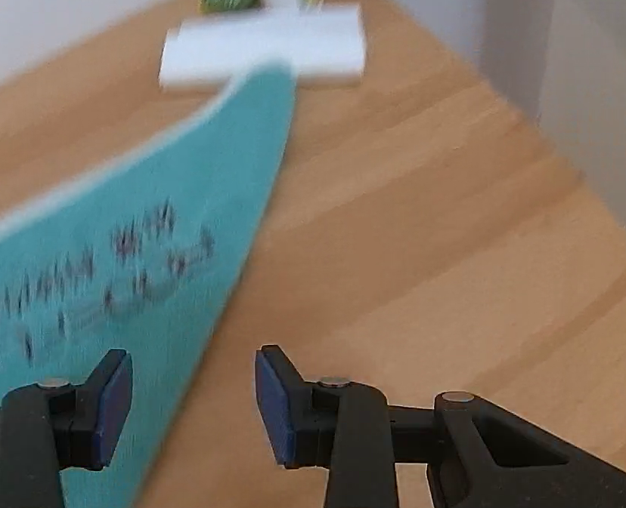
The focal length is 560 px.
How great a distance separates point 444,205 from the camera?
10.31 inches

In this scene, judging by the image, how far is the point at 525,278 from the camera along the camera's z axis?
237mm

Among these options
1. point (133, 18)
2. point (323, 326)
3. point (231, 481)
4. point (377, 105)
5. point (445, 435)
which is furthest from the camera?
point (133, 18)

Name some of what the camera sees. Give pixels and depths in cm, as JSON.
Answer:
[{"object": "white box", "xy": [263, 50], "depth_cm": 31.9}]

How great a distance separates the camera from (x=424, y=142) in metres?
0.283

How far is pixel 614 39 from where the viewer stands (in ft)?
1.291

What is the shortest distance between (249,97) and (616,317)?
219mm

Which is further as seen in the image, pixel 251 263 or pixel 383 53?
pixel 383 53

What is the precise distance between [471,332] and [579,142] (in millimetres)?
370

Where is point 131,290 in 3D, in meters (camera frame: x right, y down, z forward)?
(-0.082, 0.017, 0.250)

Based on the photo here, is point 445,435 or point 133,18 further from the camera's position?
point 133,18

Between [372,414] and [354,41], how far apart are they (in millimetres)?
270

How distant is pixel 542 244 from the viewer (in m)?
0.245

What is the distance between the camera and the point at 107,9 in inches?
14.54

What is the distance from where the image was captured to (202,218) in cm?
26.7

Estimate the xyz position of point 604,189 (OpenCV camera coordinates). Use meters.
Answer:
(0.289, -0.059, 0.504)

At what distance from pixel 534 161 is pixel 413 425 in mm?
213

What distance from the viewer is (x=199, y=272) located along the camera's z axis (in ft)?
0.825
